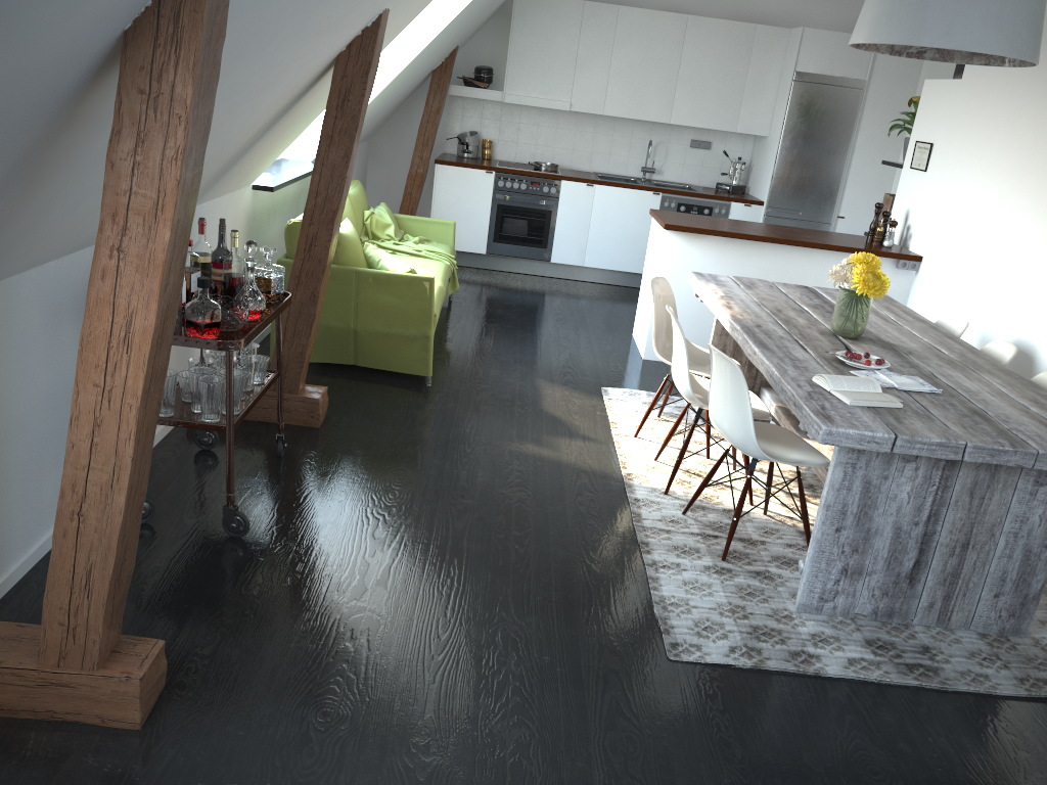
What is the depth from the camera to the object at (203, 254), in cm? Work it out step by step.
Opposite edges: (202, 217), (201, 276)
Actual size across the line of sight ≈ 22.9 cm
Apparent size = √((202 − 201)² + (276 − 217)²) = 59 px
Focal length ≈ 910 px
Distance from the camera = focal length × actual size / apparent size = 910 × 22.9 / 59 = 353.2 cm
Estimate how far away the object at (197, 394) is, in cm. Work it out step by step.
Opposite edges: (197, 365), (201, 412)
Actual size across the line of sight ≈ 17.0 cm
Apparent size = √((201 − 197)² + (412 − 365)²) = 47 px
Distance from the camera = focal length × actual size / apparent size = 910 × 17.0 / 47 = 329.1 cm
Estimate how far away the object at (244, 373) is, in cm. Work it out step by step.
Opposite edges: (244, 354), (243, 392)
Actual size across the line of sight ≈ 14.5 cm
Apparent size = √((244 − 243)² + (392 − 354)²) = 38 px
Distance from the camera = focal length × actual size / apparent size = 910 × 14.5 / 38 = 347.2 cm
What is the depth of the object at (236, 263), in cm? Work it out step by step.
Opposite edges: (236, 229), (233, 297)
Actual size across the line of sight ≈ 24.9 cm
Apparent size = √((236 − 233)² + (297 − 229)²) = 68 px
Distance from the camera = focal length × actual size / apparent size = 910 × 24.9 / 68 = 333.2 cm
